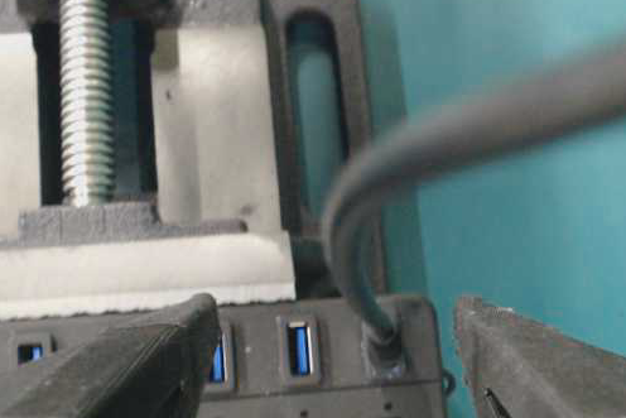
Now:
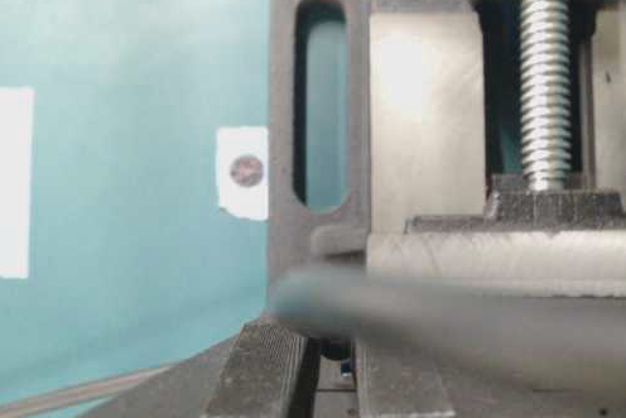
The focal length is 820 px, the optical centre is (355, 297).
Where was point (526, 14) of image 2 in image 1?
[65, 29]
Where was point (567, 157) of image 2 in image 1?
[109, 172]
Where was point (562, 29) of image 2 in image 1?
[100, 45]
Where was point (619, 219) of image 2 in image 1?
[154, 230]
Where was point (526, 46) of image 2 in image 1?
[65, 61]
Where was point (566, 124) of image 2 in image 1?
[107, 139]
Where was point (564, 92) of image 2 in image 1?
[105, 107]
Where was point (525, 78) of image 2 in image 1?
[64, 93]
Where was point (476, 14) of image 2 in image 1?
[31, 36]
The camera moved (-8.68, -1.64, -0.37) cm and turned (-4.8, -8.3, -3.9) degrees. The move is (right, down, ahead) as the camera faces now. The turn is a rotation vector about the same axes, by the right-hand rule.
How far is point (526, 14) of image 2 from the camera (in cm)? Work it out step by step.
In image 1: (65, 29)
Lens distortion: small
Corrected for the turn = (65, 29) rotated by (4.8, 8.3, 3.9) degrees = (207, -53)
Disparity in x = 207 − 526 = -319 px
Pixels from centre = 207 − 355 = -148 px
Depth = (focal length × move right − pixels from centre × move ahead) / disparity = (820 × (-8.68) − (-148) × (-0.37)) / (-319) = (-7117.6 − 54.76) / (-319) = -7172.36 / (-319) = 22.5 cm
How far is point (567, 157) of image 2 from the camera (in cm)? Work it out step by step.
In image 1: (109, 172)
Lens distortion: small
Corrected for the turn = (109, 172) rotated by (4.8, 8.3, 3.9) degrees = (242, 93)
Disparity in x = 242 − 567 = -325 px
Pixels from centre = 242 − 355 = -113 px
Depth = (focal length × move right − pixels from centre × move ahead) / disparity = (820 × (-8.68) − (-113) × (-0.37)) / (-325) = (-7117.6 − 41.81) / (-325) = -7159.41 / (-325) = 22.0 cm
